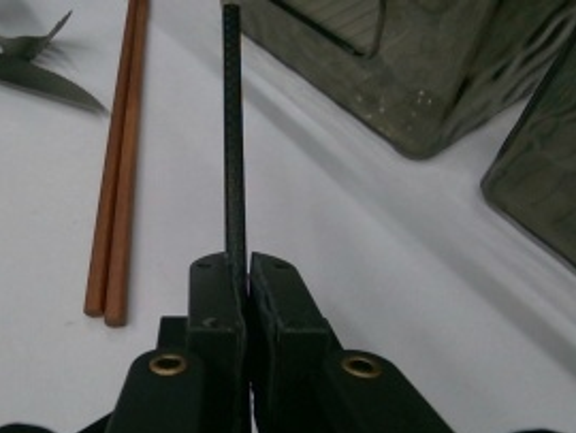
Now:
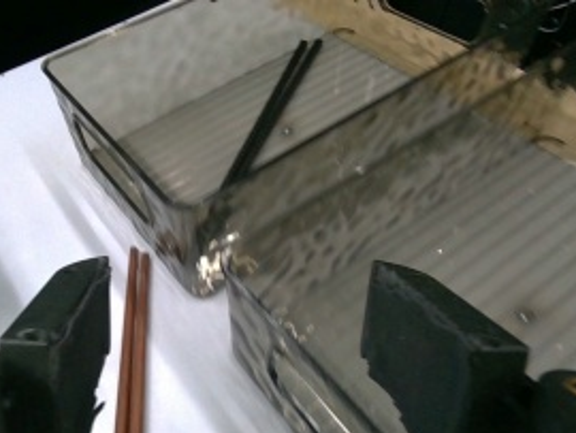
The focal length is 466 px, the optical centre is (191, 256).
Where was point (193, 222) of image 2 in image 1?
out of view
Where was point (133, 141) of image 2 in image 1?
out of view
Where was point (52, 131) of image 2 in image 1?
out of view
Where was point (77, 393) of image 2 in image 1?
on the gripper
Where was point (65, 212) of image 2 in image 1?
out of view
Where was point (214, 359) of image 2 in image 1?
[206, 27]
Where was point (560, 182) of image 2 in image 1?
out of view
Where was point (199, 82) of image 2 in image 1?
out of view
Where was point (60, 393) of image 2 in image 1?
on the gripper
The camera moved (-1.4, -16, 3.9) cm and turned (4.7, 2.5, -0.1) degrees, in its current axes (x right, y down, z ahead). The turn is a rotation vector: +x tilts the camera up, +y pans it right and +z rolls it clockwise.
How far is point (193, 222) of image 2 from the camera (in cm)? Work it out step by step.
Match in image 1: out of view, so can't triangulate
Depth ≈ 20.0 cm
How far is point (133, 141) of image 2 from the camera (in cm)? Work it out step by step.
Match in image 1: out of view, so can't triangulate
Depth ≈ 33.6 cm
